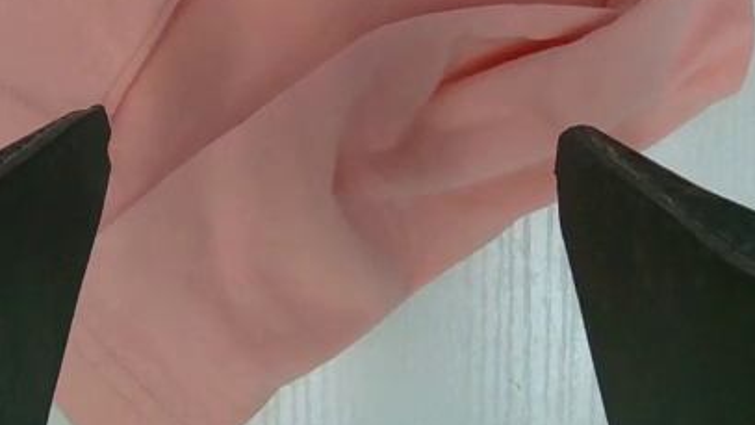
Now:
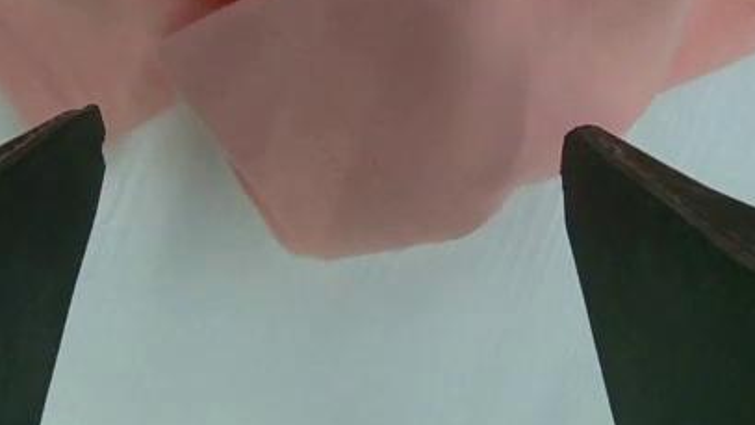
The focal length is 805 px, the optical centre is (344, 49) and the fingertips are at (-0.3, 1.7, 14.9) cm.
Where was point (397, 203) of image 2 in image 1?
[180, 421]
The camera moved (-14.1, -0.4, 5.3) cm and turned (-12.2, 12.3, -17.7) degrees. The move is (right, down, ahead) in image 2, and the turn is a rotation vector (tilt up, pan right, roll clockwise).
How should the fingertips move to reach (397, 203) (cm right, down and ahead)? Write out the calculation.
Match in image 1: (180, 421)
Lens distortion: small
Corrected for the turn = (180, 421) rotated by (12.2, -12.3, 17.7) degrees = (-75, 159)
Shift in x = -75 - 397 = -472 px
Pixels from centre = -75 - 344 = -419 px
Depth = (focal length * move right - pixels from centre * move ahead) / shift = (805 * (-14.1) - (-419) * 5.3) / (-472) = (-11350.5 - (-2220.7)) / (-472) = -9129.8 / (-472) = 19.3 cm
Right of the camera = (x - centre x) * depth / focal length = (397 - 344) * 19.3 / 805 = 1.3 cm
Down from the camera = (y - centre y) * depth / focal length = (203 - 49) * 19.3 / 805 = 3.7 cm
Offset = (right, down, depth) - fingertips = (1.3, 3.7, 19.3) - (-0.3, 1.7, 14.9) = (1.6, 2.0, 4.4) cm
Between the fingers? no
